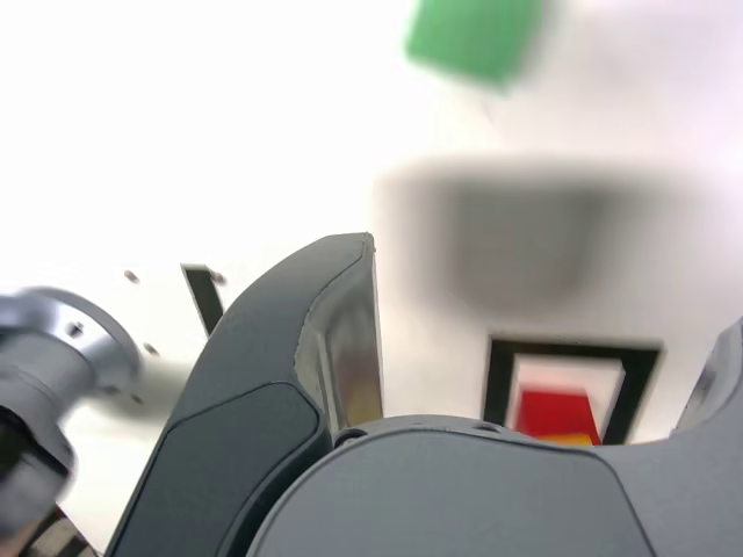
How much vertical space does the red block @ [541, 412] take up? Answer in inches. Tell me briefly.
It stands 1.2 inches high.
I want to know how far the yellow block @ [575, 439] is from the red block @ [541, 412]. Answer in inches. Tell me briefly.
roughly 0.9 inches
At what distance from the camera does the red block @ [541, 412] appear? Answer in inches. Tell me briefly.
Roughly 10.7 inches from the viewpoint.
